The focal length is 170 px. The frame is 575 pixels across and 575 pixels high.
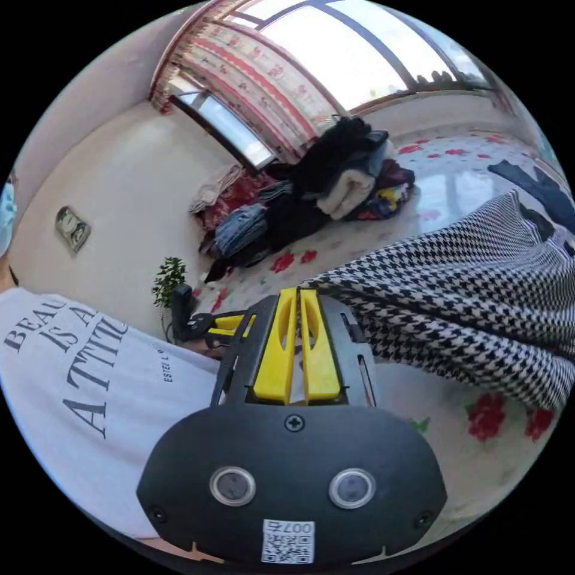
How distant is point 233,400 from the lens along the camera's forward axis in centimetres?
5.6

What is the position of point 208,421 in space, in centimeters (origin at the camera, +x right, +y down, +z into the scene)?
(-2.6, 4.2, 4.3)

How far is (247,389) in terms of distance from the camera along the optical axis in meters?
0.060

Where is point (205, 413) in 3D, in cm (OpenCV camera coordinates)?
(-2.8, 4.1, 4.5)

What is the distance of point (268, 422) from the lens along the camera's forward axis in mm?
44

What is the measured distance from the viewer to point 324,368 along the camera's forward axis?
0.066 meters

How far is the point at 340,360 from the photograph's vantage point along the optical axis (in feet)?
0.226

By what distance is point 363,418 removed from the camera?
4.2 cm

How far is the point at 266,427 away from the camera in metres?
0.043

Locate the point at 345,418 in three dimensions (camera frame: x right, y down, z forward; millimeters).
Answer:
(19, 40, 43)

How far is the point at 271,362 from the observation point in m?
0.069

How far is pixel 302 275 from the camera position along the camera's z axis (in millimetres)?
599
